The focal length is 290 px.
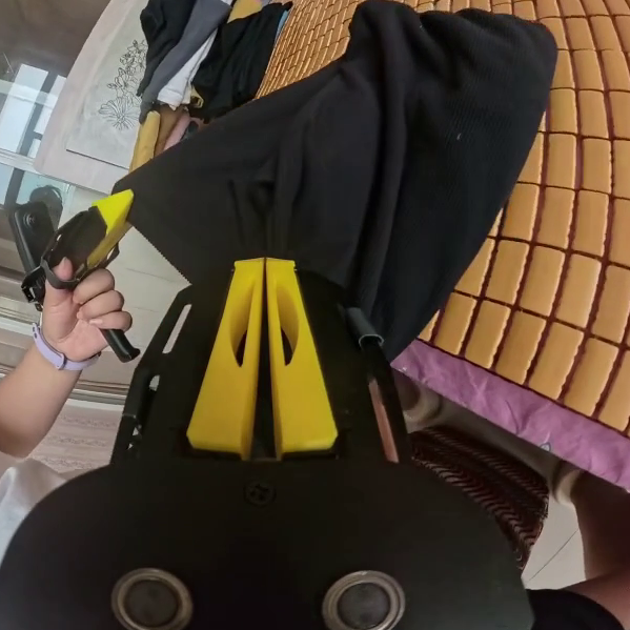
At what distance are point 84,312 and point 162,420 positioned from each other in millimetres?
227

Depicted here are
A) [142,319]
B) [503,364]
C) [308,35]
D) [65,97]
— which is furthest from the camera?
[142,319]

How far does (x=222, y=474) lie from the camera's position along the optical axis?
5.1cm

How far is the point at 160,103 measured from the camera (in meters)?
0.490

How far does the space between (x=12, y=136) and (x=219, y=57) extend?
94.0cm

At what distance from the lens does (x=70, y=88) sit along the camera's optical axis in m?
0.559

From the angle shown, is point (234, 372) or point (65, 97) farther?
point (65, 97)

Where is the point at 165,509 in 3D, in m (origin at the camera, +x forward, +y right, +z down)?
(0.044, -0.025, 0.037)

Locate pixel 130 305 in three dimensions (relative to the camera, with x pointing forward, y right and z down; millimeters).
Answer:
(1123, -797, -18)

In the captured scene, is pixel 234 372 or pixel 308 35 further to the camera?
pixel 308 35

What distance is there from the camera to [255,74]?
476mm

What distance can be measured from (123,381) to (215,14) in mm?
1674

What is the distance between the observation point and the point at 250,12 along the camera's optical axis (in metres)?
0.422

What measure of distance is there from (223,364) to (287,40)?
2.221 feet

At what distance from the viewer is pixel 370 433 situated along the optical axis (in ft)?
0.220

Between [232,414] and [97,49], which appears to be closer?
[232,414]

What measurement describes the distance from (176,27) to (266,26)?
20.6 cm

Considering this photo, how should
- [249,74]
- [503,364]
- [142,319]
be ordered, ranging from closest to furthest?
[503,364], [249,74], [142,319]

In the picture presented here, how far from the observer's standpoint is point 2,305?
4.387 feet

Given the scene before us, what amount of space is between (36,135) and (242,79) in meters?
0.916

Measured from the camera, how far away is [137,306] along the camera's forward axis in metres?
1.138

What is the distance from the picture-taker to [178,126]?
55.9 centimetres

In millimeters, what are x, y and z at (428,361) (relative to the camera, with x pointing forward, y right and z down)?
(219, 86, 36)
